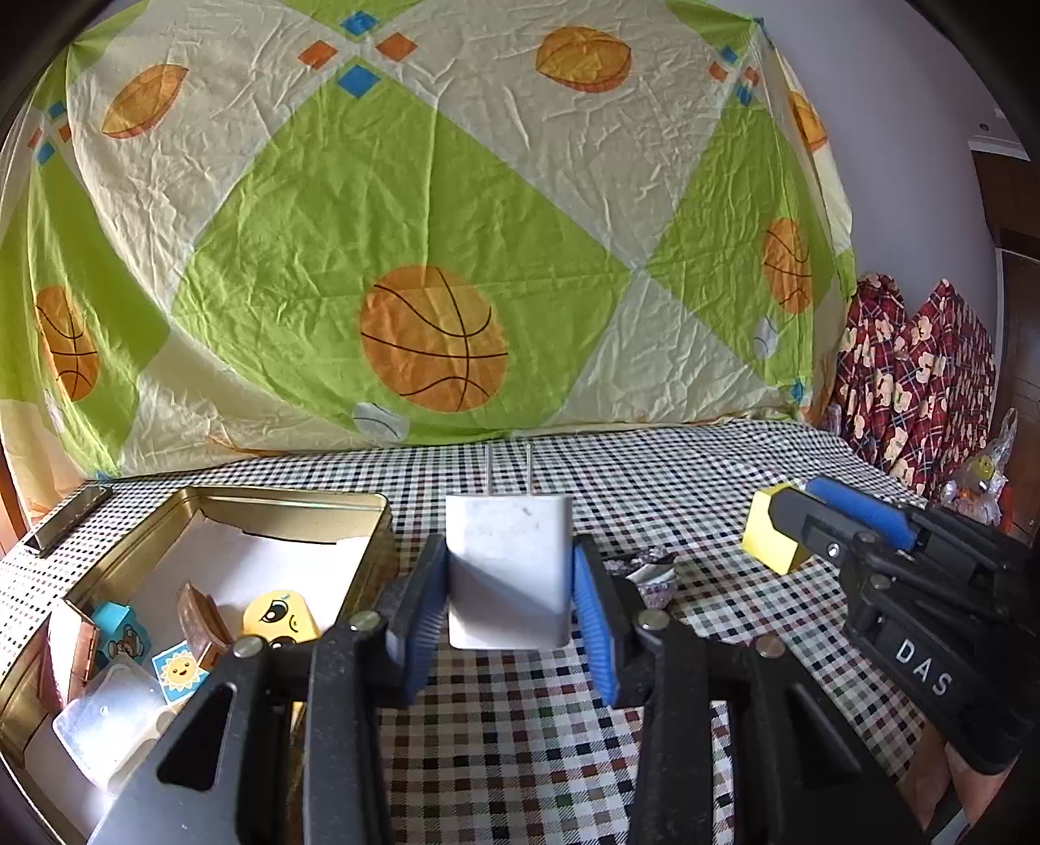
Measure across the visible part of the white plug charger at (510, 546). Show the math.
Actual size: about 3.6 cm
Opposite edges: (447, 546), (572, 546)
Size in pixels = 572 - 447 = 125 px
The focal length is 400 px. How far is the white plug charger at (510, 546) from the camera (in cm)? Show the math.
Depth = focal length * actual size / size in pixels = 400 * 3.6 / 125 = 11.5 cm
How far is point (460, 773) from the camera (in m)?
0.125
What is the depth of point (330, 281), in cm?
34.3
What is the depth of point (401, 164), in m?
0.316
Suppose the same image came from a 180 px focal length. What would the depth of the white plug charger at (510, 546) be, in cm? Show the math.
Depth = focal length * actual size / size in pixels = 180 * 3.6 / 125 = 5.2 cm
